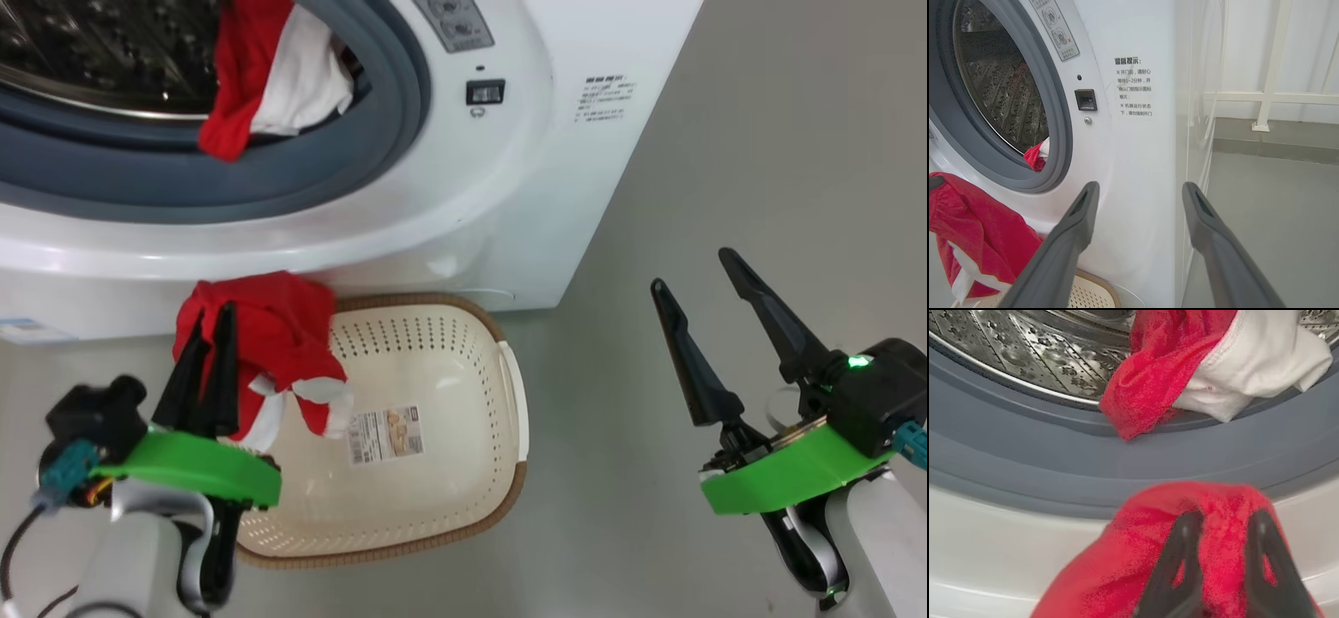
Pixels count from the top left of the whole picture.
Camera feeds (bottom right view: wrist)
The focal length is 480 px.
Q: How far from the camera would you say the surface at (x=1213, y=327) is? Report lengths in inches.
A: 9.5 in or so.
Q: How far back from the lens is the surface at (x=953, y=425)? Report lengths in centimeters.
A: Looks like 22.9 cm.
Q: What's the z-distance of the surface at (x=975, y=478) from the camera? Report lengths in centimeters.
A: 23.0 cm, roughly.
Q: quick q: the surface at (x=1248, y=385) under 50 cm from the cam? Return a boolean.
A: true
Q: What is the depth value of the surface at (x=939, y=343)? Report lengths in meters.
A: 0.275 m, roughly.
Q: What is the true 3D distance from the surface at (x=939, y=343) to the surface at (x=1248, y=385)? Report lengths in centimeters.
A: 16.7 cm
